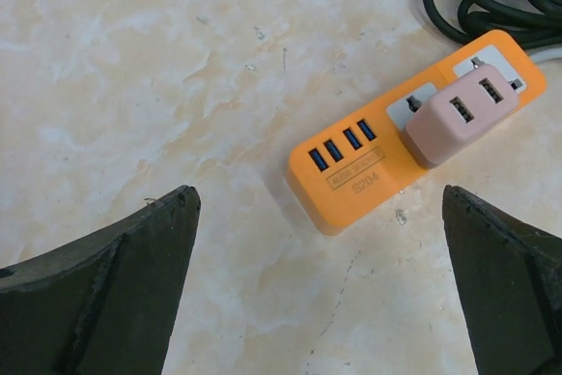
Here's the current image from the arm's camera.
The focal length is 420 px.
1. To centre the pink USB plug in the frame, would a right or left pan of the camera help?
Right
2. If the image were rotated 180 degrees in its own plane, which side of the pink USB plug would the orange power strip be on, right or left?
Right
